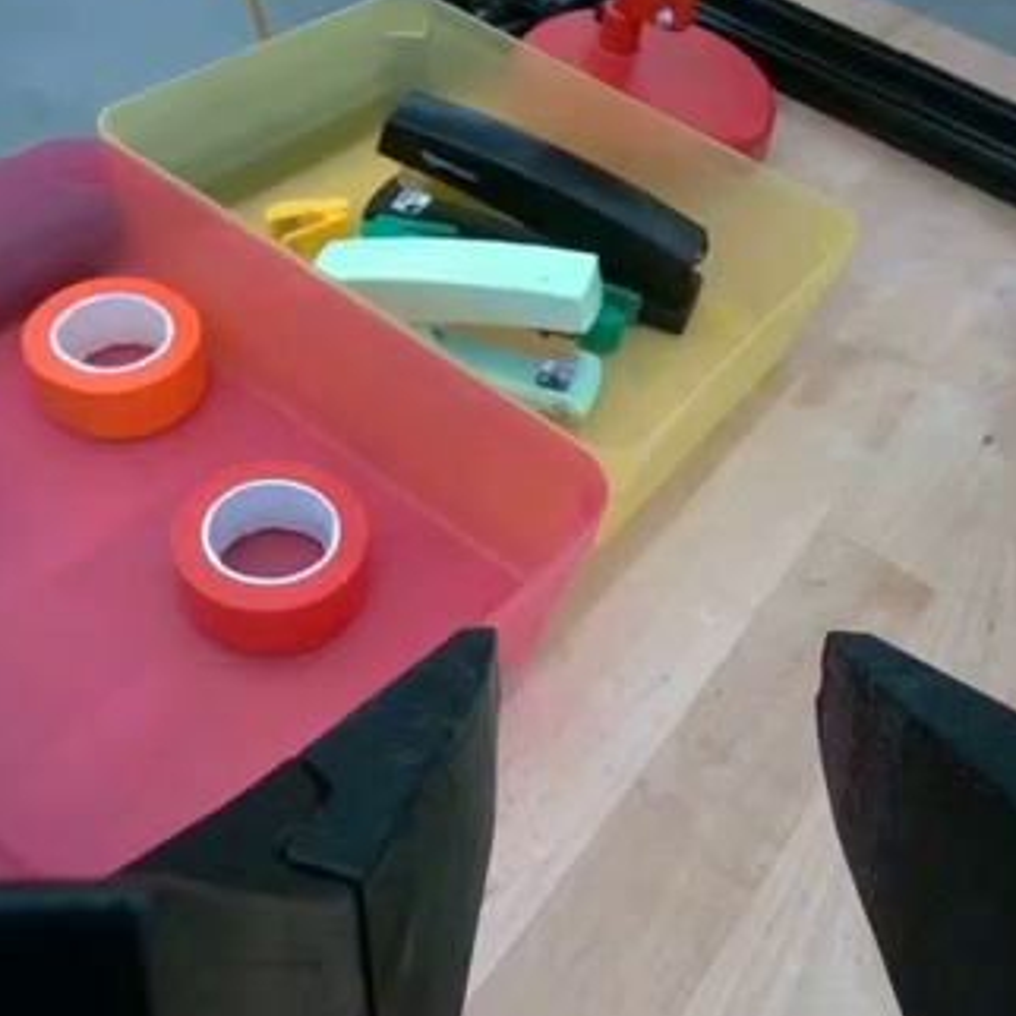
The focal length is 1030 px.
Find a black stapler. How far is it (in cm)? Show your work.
Position in the image: (594, 216)
Edges: (404, 101), (699, 291)
Size in pixels = sqrt((699 - 404)^2 + (291 - 101)^2) = 351 px
Real size: about 15.0 cm
Distance from the camera = focal length * real size / size in pixels = 1030 * 15.0 / 351 = 44.0 cm
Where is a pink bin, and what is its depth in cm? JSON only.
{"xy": [77, 727], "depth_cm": 30.5}
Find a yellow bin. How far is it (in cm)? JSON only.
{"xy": [257, 127], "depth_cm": 45.8}
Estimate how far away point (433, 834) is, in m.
0.075
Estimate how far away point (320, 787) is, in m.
0.071
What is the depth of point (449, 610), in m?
0.349
